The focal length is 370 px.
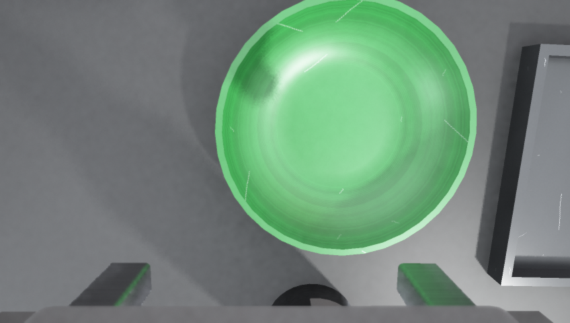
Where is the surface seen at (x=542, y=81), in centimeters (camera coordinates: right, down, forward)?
(12.4, -3.8, 18.0)

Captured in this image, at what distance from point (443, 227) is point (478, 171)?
0.035 metres

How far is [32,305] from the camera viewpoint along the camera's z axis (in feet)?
0.680

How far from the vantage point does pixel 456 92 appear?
0.172 meters

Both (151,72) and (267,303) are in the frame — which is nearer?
(151,72)

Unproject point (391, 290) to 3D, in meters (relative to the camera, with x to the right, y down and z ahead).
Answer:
(0.061, 0.074, 0.214)

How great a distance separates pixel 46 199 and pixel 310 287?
148mm

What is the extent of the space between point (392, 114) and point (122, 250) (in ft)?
0.526

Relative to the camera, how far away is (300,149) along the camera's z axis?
19.2cm

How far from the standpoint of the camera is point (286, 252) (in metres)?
0.207

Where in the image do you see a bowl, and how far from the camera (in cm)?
(345, 124), 19.0 cm

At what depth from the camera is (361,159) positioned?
194 mm

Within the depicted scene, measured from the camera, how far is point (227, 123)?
0.555 ft

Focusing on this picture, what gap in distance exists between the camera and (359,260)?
0.209m

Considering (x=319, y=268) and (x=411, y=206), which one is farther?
(x=319, y=268)

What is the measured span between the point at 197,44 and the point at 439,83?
11.8cm

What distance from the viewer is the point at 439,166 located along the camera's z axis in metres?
0.182
